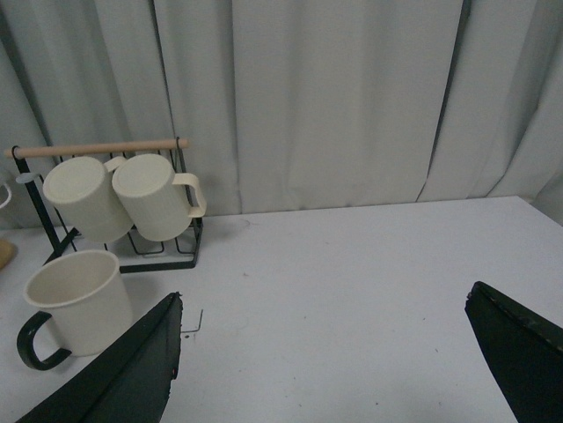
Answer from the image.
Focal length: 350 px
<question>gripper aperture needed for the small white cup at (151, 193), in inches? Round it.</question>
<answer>4 in.</answer>
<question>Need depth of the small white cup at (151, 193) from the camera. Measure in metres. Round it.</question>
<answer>0.43 m.</answer>
